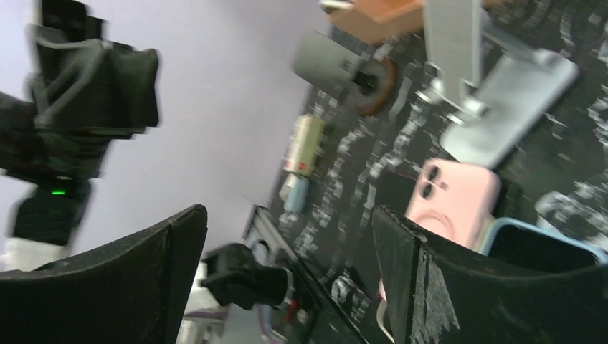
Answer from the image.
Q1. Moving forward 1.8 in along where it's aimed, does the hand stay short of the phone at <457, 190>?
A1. yes

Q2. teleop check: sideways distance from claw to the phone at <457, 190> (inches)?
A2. right: 5.6

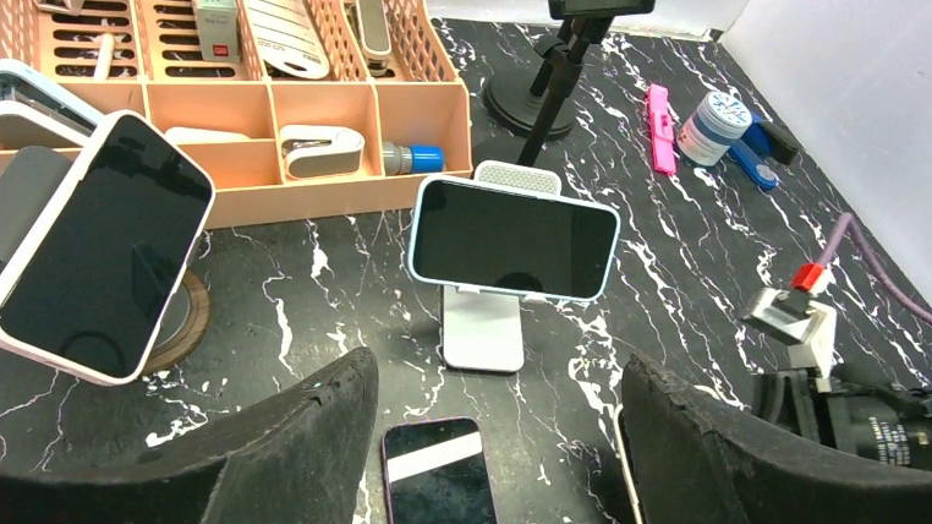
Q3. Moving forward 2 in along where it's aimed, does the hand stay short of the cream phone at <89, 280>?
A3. yes

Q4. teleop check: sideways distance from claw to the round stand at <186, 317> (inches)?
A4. left: 8.7

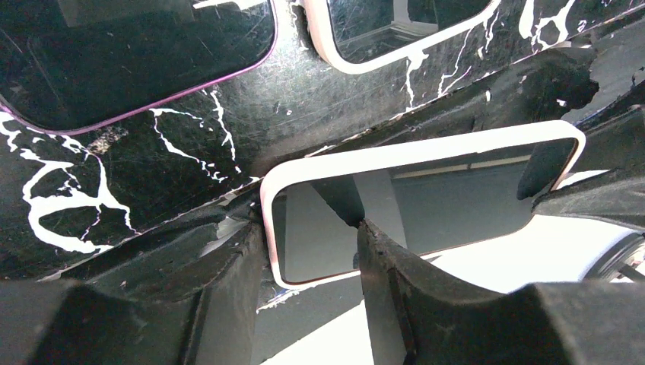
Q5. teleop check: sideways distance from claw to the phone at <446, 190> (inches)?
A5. right: 2.4

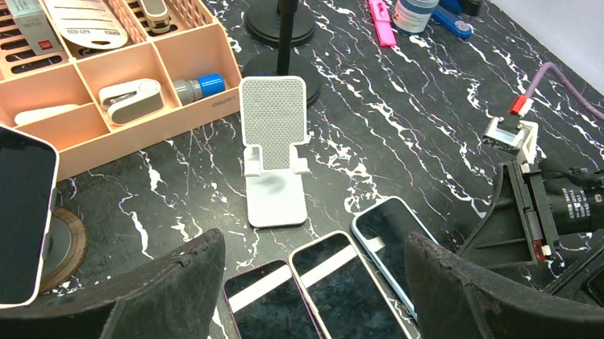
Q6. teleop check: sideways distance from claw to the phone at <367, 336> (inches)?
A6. right: 2.0

